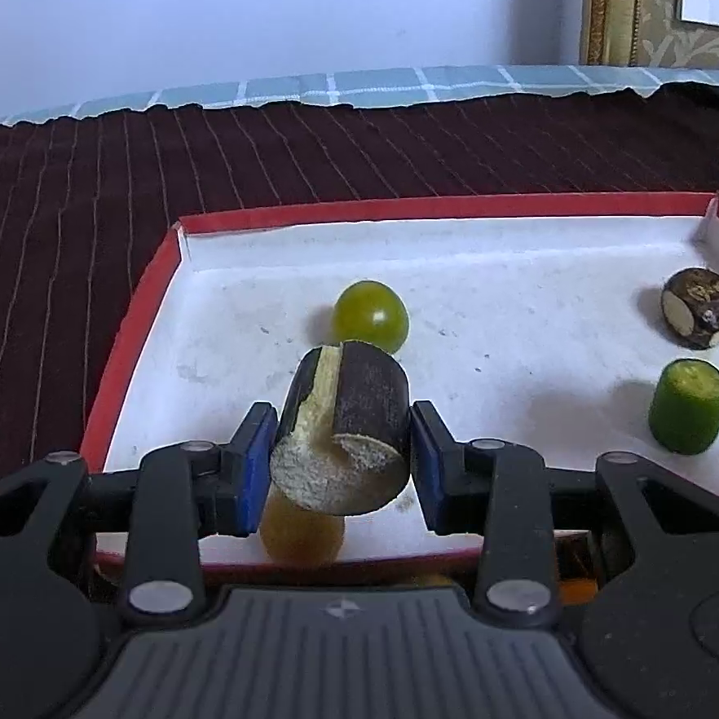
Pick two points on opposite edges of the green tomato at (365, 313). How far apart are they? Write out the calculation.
True span ≈ 3.2 cm
Opposite edges: (334, 307), (409, 322)
Apparent span = √((409 - 334)² + (322 - 307)²) = 76 px
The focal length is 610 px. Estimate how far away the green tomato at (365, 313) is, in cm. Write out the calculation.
Depth = focal length × true span / apparent span = 610 × 3.2 / 76 = 25.7 cm
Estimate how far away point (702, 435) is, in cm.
20.3
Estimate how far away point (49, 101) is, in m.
0.877
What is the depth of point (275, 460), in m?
0.129
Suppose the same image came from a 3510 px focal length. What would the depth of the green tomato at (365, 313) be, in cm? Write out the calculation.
Depth = focal length × true span / apparent span = 3510 × 3.2 / 76 = 147.8 cm
